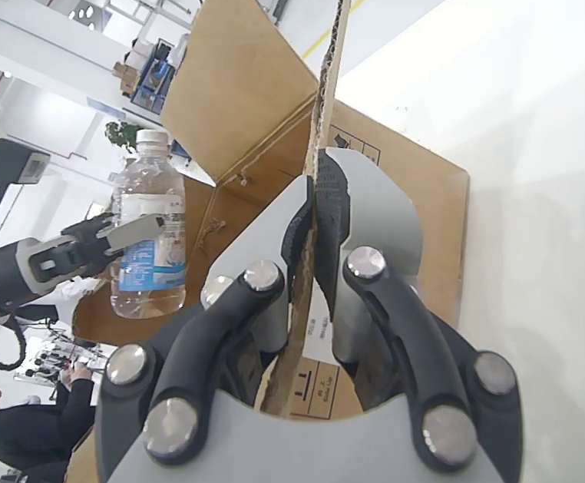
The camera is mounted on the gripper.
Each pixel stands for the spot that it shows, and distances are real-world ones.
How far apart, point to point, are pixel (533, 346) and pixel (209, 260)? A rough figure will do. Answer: Close to 36 cm.
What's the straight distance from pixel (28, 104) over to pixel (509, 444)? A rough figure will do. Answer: About 775 cm.
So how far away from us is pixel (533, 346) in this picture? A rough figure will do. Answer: About 23 cm.
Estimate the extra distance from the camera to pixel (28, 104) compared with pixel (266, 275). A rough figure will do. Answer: by 591 cm
